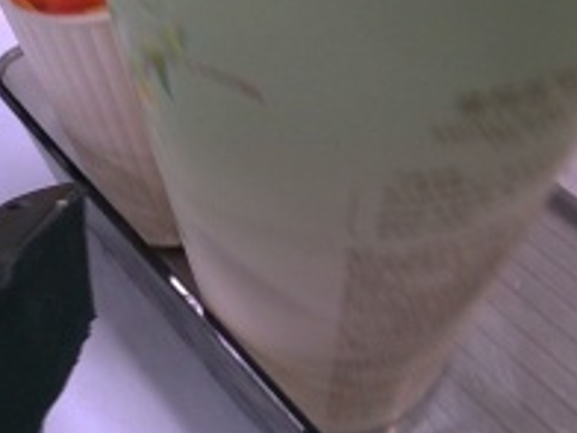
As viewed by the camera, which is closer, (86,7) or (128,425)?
(86,7)

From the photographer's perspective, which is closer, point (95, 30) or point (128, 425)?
point (95, 30)

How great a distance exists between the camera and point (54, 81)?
165 mm

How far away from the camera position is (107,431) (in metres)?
0.213

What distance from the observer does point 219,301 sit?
0.468 feet

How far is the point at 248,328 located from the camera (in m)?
0.141

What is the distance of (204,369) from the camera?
0.729 feet

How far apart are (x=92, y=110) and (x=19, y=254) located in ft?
0.333

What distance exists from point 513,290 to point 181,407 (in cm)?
12.4

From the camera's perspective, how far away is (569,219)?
24.7 centimetres

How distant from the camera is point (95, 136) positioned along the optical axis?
178 mm

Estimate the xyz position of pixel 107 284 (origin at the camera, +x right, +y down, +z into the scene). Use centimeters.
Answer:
(-6.7, 2.5, 23.9)

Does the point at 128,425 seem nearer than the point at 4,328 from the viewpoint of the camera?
No

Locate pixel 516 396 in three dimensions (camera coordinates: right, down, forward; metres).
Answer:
(0.075, 0.059, 0.215)

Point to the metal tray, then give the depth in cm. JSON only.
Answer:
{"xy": [546, 413], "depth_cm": 21.2}

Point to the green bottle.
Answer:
(369, 122)

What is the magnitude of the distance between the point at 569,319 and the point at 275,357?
12.9 centimetres

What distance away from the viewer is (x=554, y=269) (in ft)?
0.778

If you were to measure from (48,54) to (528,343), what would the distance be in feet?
0.585
